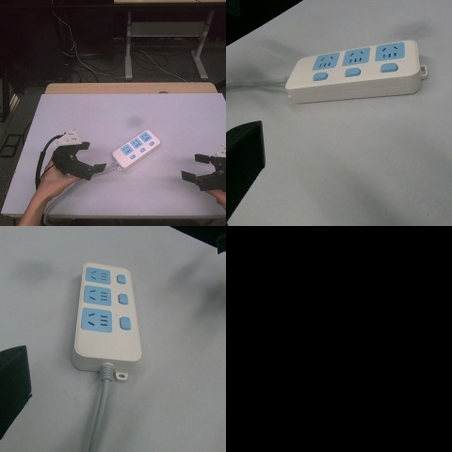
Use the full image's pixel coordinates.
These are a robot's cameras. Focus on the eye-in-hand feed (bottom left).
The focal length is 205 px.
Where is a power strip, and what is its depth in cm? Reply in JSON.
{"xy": [106, 318], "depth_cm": 23.6}
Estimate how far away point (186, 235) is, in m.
0.51
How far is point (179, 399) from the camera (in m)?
0.22
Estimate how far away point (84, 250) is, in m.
0.37
